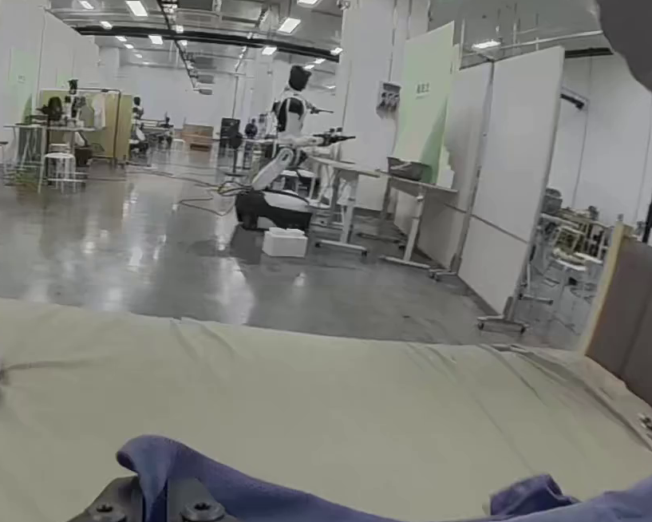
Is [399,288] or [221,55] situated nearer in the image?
[399,288]

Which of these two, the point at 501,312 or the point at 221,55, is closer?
the point at 501,312

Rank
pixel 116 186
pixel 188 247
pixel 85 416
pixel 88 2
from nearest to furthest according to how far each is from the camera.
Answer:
1. pixel 85 416
2. pixel 188 247
3. pixel 116 186
4. pixel 88 2

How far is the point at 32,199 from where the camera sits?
3929 mm

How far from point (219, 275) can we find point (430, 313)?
1.382 meters

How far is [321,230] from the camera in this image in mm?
4388

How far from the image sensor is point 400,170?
3.914 m

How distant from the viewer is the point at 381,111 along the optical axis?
5832 millimetres

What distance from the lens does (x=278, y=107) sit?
12.831 ft

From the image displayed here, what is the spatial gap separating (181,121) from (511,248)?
5.418 m

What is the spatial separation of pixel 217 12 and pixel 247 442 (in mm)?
7672

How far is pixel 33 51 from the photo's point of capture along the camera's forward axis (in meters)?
5.674

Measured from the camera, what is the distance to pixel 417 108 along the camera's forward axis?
4192 mm

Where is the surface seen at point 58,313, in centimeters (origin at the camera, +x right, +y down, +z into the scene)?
(-53.1, 10.5, 79.2)

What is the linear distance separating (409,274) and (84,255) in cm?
253.8

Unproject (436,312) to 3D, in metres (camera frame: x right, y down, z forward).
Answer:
(0.747, 0.324, 2.999)

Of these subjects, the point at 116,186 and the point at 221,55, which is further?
the point at 221,55

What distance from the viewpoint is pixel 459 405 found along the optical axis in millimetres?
829

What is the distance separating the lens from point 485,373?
0.995 m

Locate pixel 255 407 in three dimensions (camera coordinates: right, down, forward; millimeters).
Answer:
(-100, 226, 672)

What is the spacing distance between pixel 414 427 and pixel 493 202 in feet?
9.488

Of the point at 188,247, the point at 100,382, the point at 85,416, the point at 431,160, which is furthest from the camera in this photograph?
the point at 431,160

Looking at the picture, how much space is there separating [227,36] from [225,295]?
18.155 ft
